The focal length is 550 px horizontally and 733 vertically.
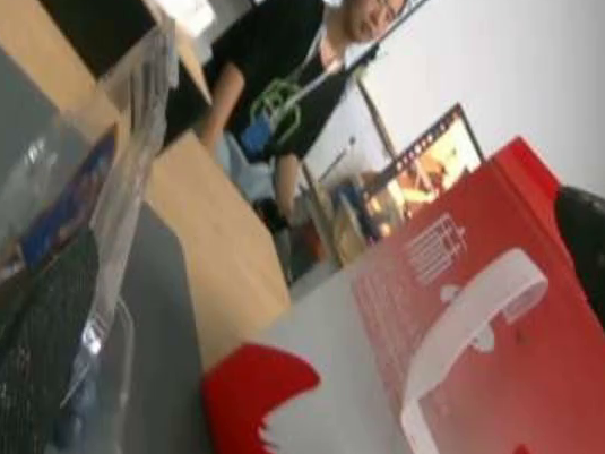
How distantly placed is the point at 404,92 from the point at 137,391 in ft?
9.888

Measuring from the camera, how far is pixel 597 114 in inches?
146.75

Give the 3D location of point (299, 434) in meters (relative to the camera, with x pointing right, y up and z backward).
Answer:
(-0.004, -0.106, -0.387)

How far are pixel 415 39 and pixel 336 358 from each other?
2862 mm

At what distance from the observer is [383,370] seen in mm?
374

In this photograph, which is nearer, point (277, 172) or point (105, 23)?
point (105, 23)

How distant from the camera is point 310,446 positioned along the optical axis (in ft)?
1.245

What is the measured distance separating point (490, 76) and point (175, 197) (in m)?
3.069

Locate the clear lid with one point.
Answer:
[124, 128]

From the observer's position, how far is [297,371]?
1.340 feet

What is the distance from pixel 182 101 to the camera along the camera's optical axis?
0.569m

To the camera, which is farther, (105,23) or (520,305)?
(105,23)

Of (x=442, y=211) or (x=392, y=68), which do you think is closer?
(x=442, y=211)

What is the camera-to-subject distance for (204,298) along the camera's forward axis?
21.31 inches

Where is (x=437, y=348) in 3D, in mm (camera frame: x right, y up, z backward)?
(74, -51, -317)

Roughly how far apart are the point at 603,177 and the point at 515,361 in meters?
4.251

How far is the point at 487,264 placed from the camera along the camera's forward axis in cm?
36.8

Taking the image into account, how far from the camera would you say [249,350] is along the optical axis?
0.437 m
